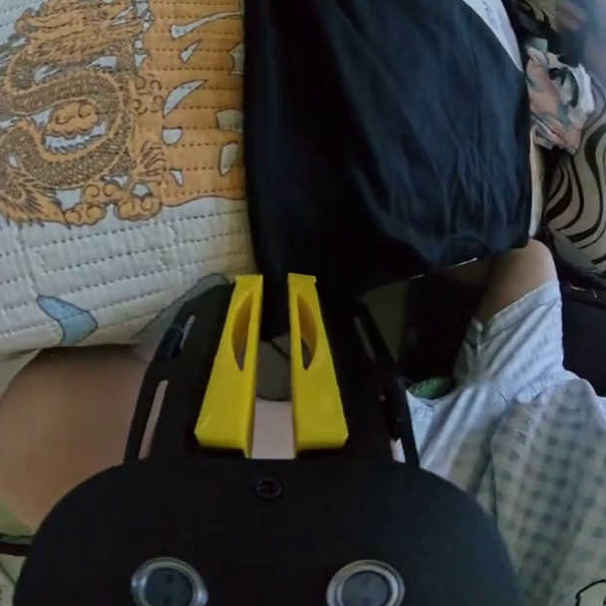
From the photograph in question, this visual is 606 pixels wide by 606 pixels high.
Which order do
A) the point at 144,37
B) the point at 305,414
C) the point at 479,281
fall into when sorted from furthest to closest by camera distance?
the point at 479,281 > the point at 144,37 > the point at 305,414

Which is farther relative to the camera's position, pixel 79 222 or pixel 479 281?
pixel 479 281

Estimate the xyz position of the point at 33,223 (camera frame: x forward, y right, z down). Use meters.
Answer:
(0.107, -0.156, -0.042)

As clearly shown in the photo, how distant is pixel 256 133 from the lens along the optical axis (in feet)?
0.528

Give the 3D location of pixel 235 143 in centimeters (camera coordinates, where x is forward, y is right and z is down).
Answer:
(16.3, -4.5, -10.7)

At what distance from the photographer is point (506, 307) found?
1.654 ft

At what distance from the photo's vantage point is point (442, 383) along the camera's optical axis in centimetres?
46.6

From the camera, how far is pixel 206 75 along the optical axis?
13.8 centimetres

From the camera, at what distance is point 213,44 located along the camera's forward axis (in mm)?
132

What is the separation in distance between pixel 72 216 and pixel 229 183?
0.103 metres

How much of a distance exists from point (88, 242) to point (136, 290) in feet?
0.141

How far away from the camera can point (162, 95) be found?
0.128 m

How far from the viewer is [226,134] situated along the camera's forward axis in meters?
0.158

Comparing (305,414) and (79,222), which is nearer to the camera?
(305,414)

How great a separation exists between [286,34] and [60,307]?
0.251 meters

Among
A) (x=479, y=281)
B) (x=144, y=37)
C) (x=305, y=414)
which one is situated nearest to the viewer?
(x=305, y=414)

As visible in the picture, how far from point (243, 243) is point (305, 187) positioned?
0.209 feet

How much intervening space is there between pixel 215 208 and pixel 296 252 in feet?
0.232

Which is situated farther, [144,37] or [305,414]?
[144,37]

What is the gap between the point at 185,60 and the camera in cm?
12.7

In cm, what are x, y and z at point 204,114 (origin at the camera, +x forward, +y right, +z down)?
(14.6, -6.3, -12.3)

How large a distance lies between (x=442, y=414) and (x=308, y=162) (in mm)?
351

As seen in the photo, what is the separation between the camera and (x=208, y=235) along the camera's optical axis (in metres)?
0.172
